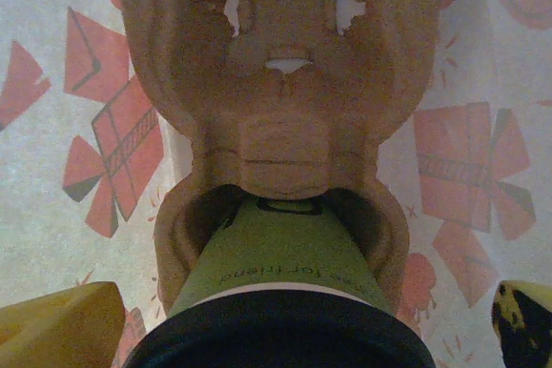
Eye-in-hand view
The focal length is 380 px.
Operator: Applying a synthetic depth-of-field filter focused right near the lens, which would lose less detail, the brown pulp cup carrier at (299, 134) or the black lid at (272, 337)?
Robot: the black lid
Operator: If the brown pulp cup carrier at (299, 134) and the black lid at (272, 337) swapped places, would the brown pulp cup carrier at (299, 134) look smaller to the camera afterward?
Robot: no
